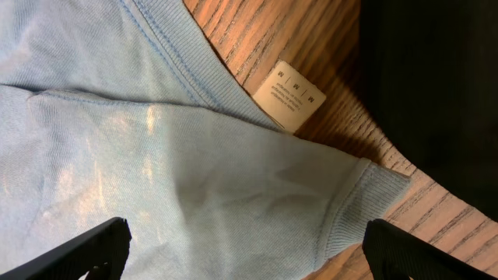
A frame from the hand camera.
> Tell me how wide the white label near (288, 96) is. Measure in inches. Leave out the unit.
1.0
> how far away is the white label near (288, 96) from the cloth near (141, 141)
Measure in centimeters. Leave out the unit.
7.9
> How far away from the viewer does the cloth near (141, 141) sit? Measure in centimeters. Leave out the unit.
13.3
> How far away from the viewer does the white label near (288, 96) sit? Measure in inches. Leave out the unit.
4.5
